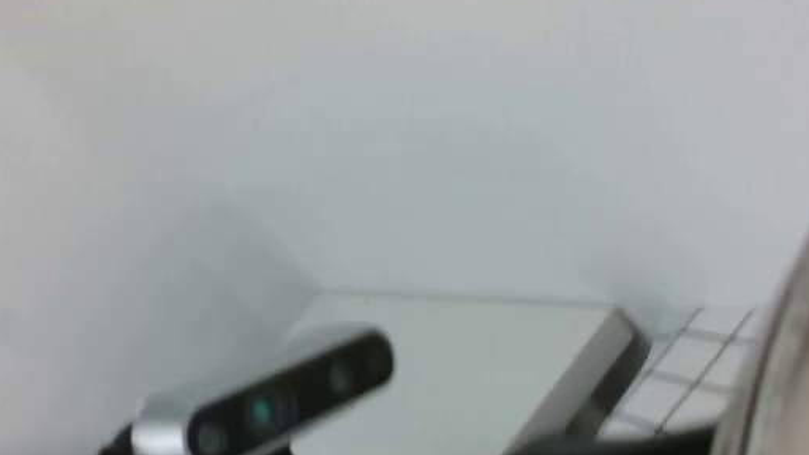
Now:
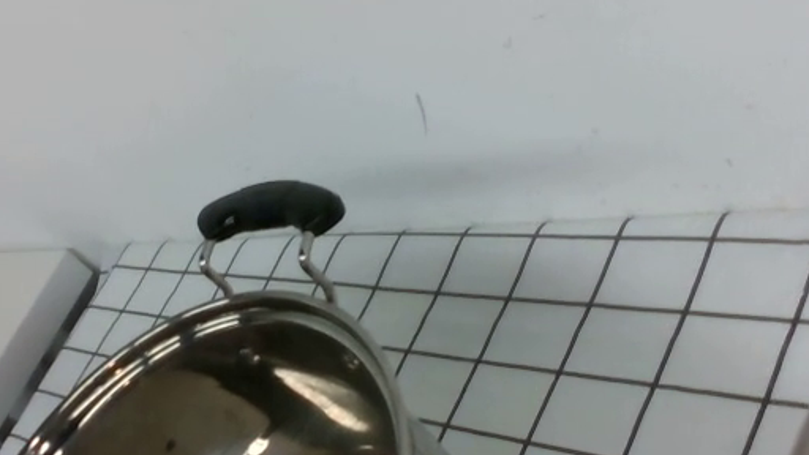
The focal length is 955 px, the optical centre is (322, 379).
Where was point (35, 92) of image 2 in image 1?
[667, 141]
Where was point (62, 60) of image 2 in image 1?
[723, 107]
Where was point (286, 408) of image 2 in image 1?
out of view
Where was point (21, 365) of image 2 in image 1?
[552, 423]
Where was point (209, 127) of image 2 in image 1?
out of view
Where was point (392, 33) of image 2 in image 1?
out of view
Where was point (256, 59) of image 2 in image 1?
out of view
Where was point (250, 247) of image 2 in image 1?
out of view
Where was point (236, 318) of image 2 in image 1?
out of view
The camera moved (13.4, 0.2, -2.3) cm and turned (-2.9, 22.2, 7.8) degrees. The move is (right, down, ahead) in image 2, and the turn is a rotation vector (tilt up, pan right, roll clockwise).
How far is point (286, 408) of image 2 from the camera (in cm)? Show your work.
Match in image 1: out of view, so can't triangulate
Estimated depth: about 45.9 cm
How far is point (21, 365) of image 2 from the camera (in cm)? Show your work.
Match in image 1: (552, 423)
Lens distortion: small
With the camera's turn undone = (552, 423) rotated by (2.9, -22.2, -7.8) degrees = (178, 368)
Parallax in x = 178 - 21 = 157 px
Pixels from centre = 178 - 322 = -144 px
Depth = (focal length * move right - pixels from centre * move ahead) / parallax = (955 * 13.4 - (-144) * (-2.3)) / 157 = (12797 - 331.2) / 157 = 12465.8 / 157 = 79.4 cm
